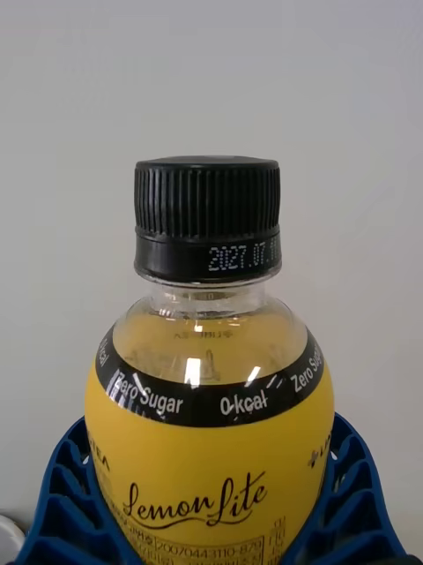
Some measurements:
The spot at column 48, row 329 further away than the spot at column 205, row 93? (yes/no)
Yes
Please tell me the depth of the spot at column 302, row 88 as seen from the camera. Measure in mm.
~158 millimetres
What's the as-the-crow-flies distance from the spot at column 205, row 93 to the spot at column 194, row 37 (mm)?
~24 millimetres
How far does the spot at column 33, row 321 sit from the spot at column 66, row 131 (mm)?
~107 millimetres
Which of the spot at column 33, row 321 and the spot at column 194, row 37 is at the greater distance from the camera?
The spot at column 33, row 321
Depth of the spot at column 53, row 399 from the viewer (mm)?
~214 millimetres
